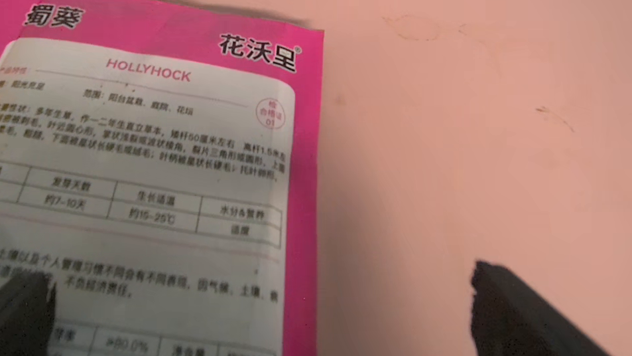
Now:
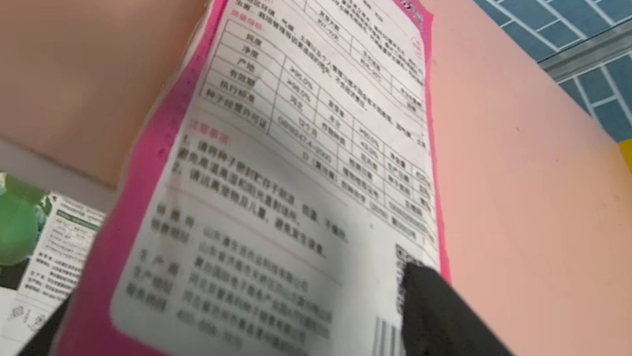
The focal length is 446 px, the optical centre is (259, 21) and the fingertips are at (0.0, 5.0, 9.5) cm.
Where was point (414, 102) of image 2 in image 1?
[249, 216]
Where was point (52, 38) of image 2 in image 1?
out of view
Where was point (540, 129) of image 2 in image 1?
[605, 78]
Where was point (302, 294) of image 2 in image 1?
out of view
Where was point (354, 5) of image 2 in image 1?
[128, 126]
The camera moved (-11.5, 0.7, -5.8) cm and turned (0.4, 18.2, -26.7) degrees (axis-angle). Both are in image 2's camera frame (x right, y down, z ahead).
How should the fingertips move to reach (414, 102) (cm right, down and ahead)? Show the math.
Match in image 1: (249, 216)
Lens distortion: small
Corrected for the turn = (249, 216) rotated by (-0.4, -18.2, 26.7) degrees = (7, 176)
Shift in x = 7 - 414 = -407 px
Pixels from centre = 7 - 259 = -252 px
Depth = (focal length * move right - pixels from centre * move ahead) / shift = (446 * (-11.5) - (-252) * (-5.8)) / (-407) = (-5129 - 1461.6) / (-407) = -6590.6 / (-407) = 16.2 cm
Right of the camera: about 5.7 cm
Down from the camera: about 2.7 cm
Offset = (right, down, depth) - fingertips = (5.7, 2.7, 16.2) - (0.0, 5.0, 9.5) = (5.7, -2.3, 6.7) cm
Between the fingers? no
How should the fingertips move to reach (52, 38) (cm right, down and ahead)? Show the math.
Match in image 1: out of view, so can't triangulate
Depth: about 8.9 cm
Right of the camera = (x - centre x) * depth / focal length = (52 - 259) * 8.9 / 446 = -4.1 cm
Down from the camera = (y - centre y) * depth / focal length = (38 - 21) * 8.9 / 446 = 0.3 cm
Offset = (right, down, depth) - fingertips = (-4.1, 0.3, 8.9) - (0.0, 5.0, 9.5) = (-4.1, -4.7, -0.6) cm
Between the fingers? no
